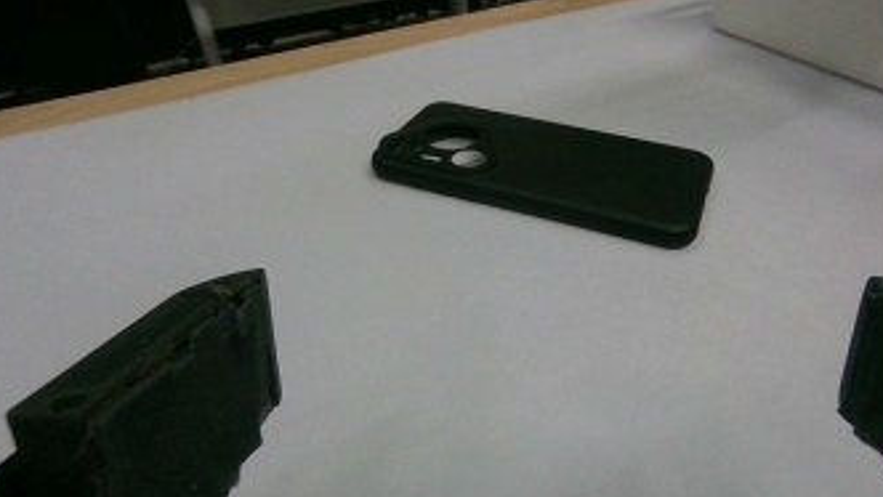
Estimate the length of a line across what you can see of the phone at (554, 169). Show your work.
Physical size ≈ 15.8 cm
Opposite edges: (398, 131), (703, 205)
Size in the image = √((703 - 398)² + (205 - 131)²) = 314 px
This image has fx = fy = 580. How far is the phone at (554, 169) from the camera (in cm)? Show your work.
Distance = focal length × physical size / size in the image = 580 × 15.8 / 314 = 29.2 cm
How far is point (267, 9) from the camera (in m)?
1.559
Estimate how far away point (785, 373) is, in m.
0.204
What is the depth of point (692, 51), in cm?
42.8
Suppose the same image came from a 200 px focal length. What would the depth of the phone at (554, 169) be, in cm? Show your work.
Distance = focal length × physical size / size in the image = 200 × 15.8 / 314 = 10.1 cm
